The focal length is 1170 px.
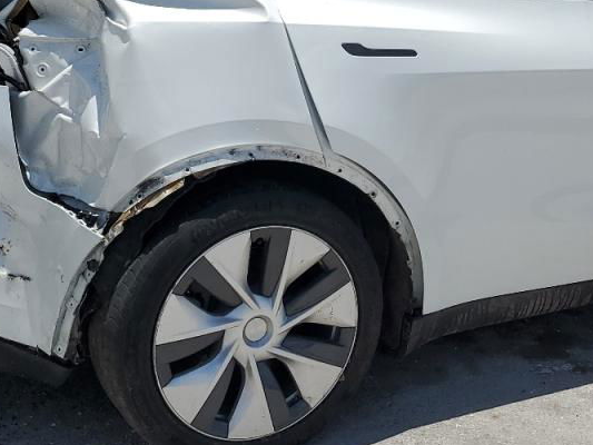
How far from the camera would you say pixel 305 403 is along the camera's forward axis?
10.8 ft

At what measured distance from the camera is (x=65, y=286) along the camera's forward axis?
9.71ft

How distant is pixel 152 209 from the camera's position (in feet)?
9.72

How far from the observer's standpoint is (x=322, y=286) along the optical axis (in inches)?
125

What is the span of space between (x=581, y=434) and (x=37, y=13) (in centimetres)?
194

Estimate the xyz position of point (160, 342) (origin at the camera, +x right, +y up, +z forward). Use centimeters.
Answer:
(-34, -30, 303)

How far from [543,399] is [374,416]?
1.77ft

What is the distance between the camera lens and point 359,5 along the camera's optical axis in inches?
123

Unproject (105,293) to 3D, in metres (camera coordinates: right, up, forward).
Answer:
(-0.48, -0.17, 3.00)

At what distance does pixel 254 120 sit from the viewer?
9.77ft

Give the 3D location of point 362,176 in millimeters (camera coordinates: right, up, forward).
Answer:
(177, 125, 3140)

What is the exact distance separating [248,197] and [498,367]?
1.28 meters

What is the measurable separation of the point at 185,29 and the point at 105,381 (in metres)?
0.93

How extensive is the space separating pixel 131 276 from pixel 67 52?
578 mm

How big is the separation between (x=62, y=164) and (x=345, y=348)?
0.94 m

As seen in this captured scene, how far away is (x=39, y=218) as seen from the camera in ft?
9.69

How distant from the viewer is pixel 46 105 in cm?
294

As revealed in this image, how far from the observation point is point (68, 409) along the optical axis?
143 inches
